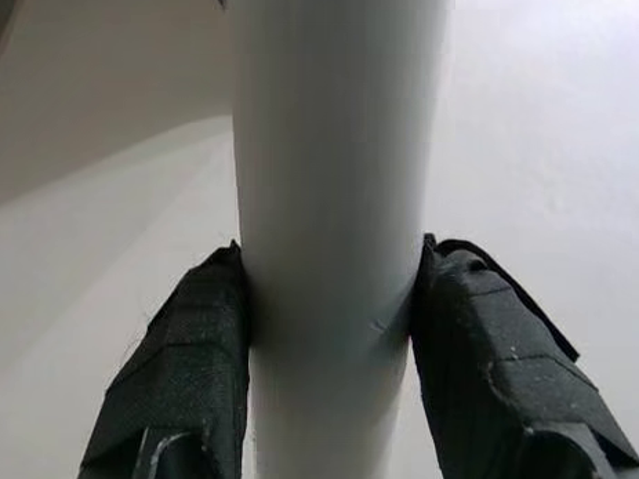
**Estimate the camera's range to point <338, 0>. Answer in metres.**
~0.061m

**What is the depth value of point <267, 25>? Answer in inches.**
~2.5in

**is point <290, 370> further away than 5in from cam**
no

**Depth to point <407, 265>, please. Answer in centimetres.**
~8.6cm

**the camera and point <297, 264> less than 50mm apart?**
no

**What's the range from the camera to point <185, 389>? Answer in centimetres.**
~6.4cm

